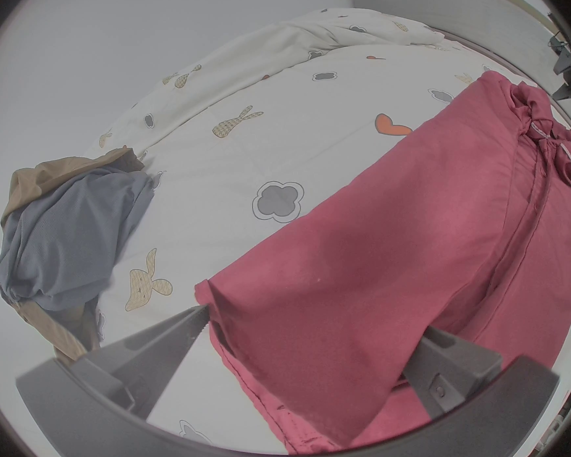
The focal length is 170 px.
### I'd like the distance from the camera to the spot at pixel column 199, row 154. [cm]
It's roughly 22.1 cm from the lens.

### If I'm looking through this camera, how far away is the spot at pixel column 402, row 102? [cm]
It's roughly 15.9 cm from the lens.

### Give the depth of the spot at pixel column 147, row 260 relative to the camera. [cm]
16.5 cm or so.

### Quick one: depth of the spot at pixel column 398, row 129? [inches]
Looks like 5.6 in.

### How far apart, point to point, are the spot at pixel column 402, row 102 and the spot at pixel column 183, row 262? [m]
0.317 m or so.

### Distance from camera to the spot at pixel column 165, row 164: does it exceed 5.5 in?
yes

